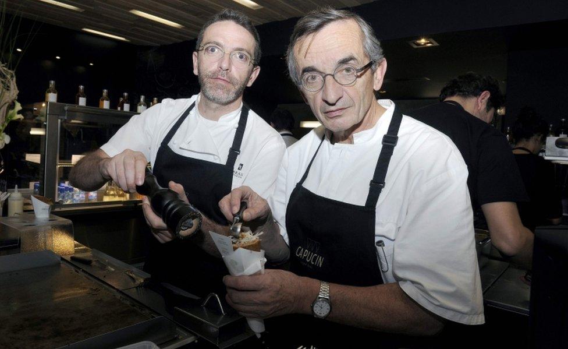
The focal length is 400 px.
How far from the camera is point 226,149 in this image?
2.04 m

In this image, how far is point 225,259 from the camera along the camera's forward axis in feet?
3.75

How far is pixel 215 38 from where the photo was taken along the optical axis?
1939mm

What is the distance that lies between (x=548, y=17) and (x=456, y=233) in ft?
11.1

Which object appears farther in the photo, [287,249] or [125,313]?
[287,249]

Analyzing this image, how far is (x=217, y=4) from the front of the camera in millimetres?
4582

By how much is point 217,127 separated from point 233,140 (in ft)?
0.37

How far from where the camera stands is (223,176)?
194cm

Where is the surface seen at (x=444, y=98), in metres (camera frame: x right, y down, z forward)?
(0.98, -0.47, 2.45)

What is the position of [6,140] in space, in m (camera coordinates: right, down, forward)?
(-1.62, -0.20, 2.34)

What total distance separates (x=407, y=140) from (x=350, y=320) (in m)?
0.61

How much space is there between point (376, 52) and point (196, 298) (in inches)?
42.5

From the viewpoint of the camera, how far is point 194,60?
211 cm

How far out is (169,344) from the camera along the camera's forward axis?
108cm

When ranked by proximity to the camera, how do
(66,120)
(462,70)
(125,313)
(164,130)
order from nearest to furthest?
(125,313)
(164,130)
(66,120)
(462,70)

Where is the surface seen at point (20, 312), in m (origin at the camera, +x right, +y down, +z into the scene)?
(-0.78, 0.40, 1.18)

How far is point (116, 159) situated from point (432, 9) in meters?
3.80

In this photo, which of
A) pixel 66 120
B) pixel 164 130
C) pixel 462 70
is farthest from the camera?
pixel 462 70

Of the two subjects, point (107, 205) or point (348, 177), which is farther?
point (107, 205)

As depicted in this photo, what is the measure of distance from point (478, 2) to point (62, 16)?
203 inches

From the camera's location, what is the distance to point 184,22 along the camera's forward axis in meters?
5.41

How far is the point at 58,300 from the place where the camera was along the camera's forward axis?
1.28 m

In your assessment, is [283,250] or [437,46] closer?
[283,250]
